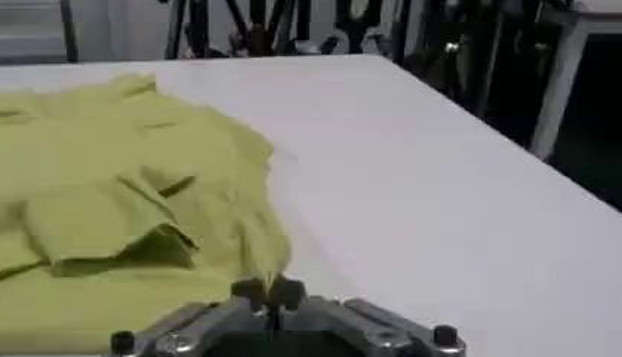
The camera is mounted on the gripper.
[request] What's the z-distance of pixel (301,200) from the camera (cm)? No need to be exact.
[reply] Maybe 32 cm.
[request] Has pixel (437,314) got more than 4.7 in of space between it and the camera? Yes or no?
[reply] Yes
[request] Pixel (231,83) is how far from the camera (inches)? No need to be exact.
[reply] The depth is 21 in.
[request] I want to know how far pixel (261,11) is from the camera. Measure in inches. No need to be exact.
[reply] The depth is 46 in.
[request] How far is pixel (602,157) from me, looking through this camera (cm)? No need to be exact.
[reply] Somewhere near 156 cm.
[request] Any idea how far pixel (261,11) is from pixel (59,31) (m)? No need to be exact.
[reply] Around 0.46 m.
